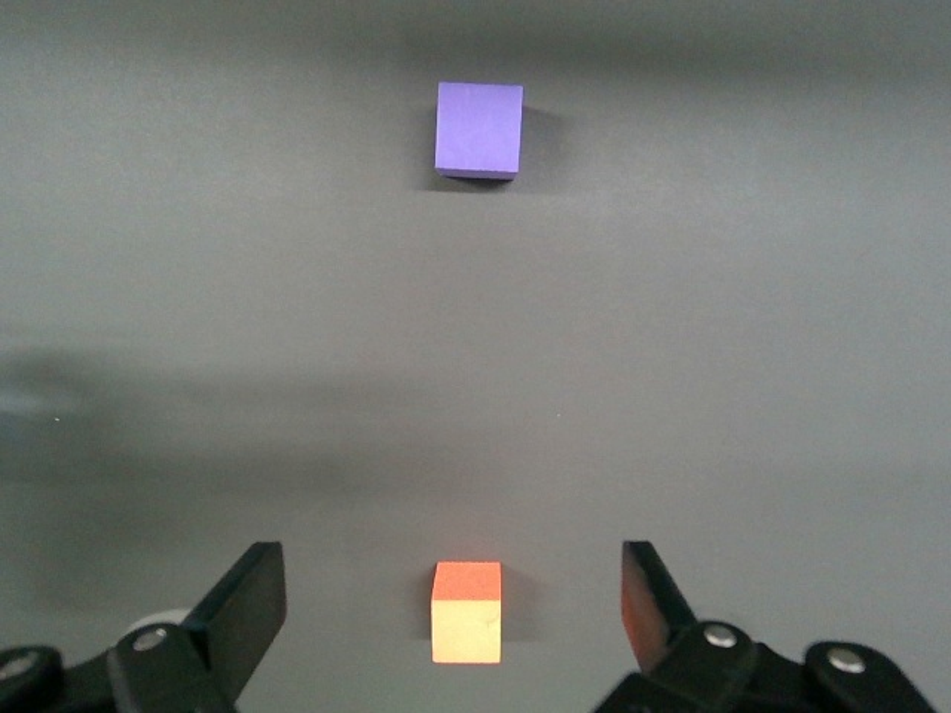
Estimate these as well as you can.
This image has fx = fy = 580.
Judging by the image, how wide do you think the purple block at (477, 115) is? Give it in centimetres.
About 5.9 centimetres.
